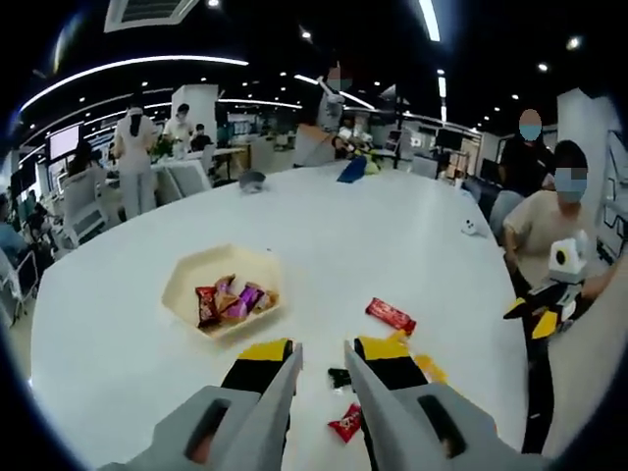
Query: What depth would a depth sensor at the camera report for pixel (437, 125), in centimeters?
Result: Approx. 413.6 centimeters.
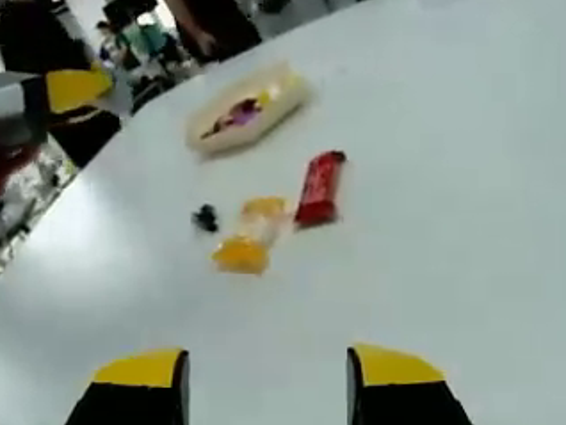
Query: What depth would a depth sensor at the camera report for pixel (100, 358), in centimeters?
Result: Approx. 28.1 centimeters.
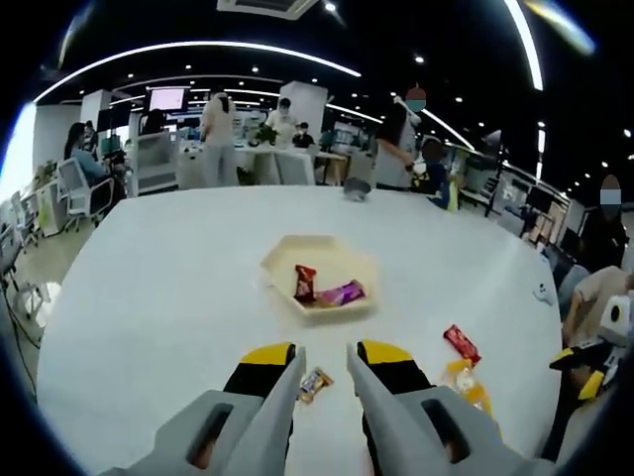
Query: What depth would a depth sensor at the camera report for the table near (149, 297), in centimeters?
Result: Approx. 24.0 centimeters.
